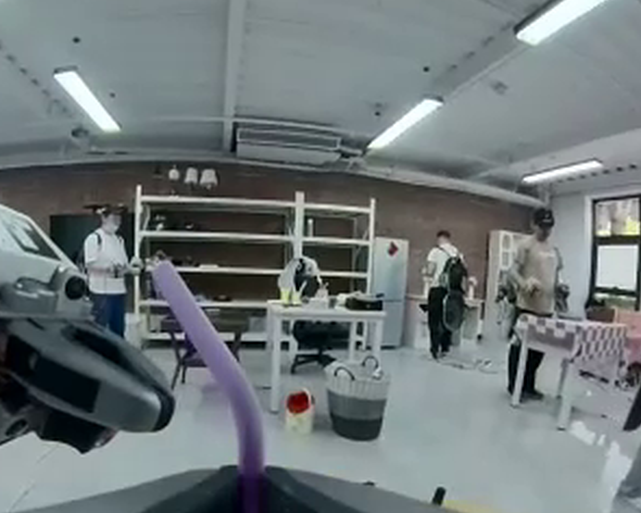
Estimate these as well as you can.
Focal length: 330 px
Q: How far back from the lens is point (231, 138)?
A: 13.8 feet.
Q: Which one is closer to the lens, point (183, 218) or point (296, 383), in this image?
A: Point (296, 383).
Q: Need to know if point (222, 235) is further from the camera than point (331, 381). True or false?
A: True.
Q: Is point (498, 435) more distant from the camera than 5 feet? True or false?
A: True.
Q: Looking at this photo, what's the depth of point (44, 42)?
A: 6.5 feet.
